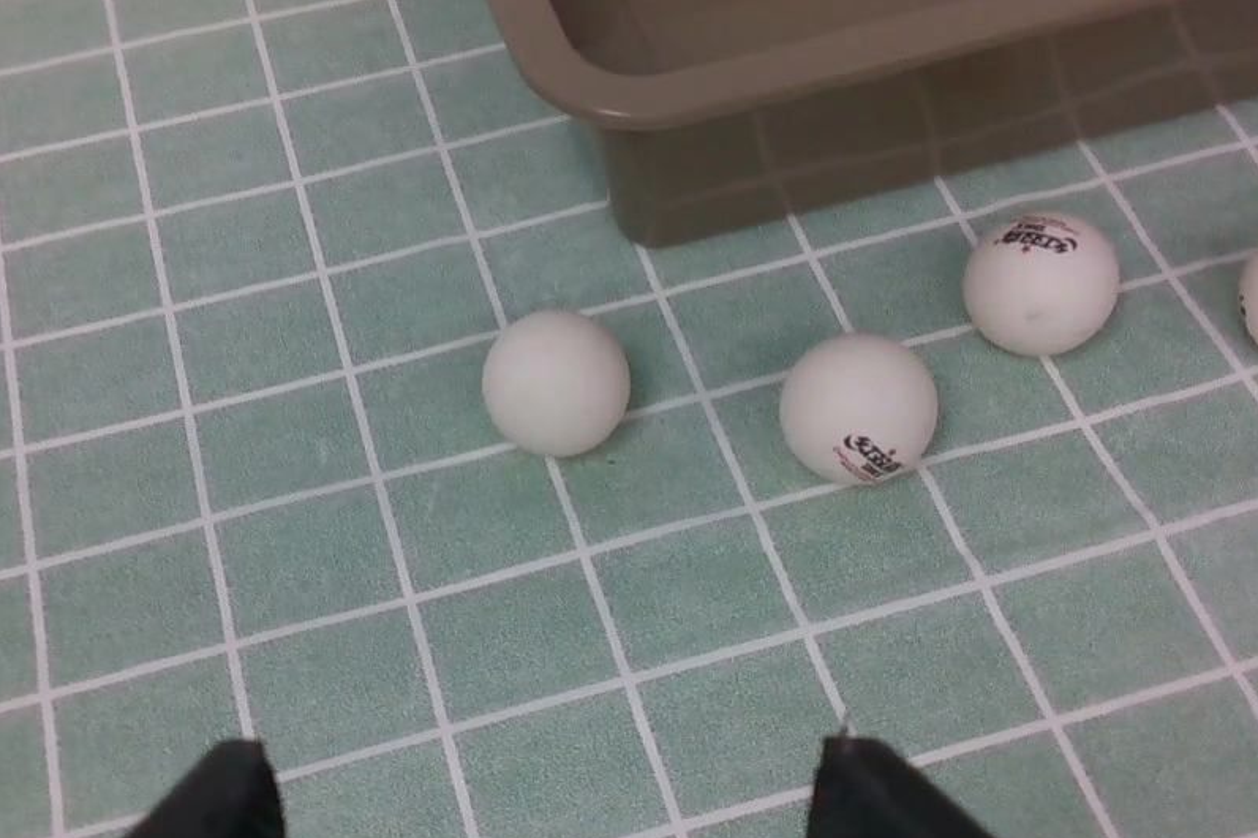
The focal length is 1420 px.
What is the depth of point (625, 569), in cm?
37.9
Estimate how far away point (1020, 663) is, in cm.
36.0
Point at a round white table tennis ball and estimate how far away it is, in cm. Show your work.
Location: (858, 405)
Opposite edges: (779, 409), (937, 409)
Size in the image = 937 - 779 = 158 px
Real size ~ 4.0 cm
Depth = focal length * real size / size in the image = 1420 * 4.0 / 158 = 35.9 cm
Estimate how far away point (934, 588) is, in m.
0.372
